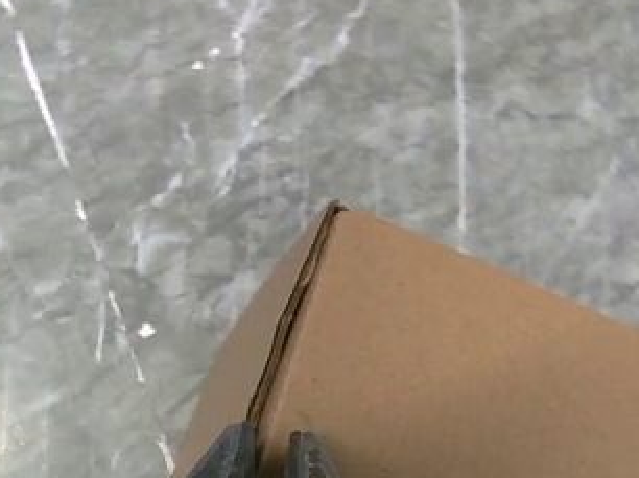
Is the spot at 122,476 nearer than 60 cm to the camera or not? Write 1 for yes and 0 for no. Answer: 1
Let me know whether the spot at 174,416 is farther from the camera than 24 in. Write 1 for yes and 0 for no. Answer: 0
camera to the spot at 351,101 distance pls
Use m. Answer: Estimated at 0.39 m.
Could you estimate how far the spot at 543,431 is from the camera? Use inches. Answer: Somewhere near 6 in.
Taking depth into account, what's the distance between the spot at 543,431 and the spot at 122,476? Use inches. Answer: approx 8 in
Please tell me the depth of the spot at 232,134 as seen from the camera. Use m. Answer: About 0.37 m from the camera.
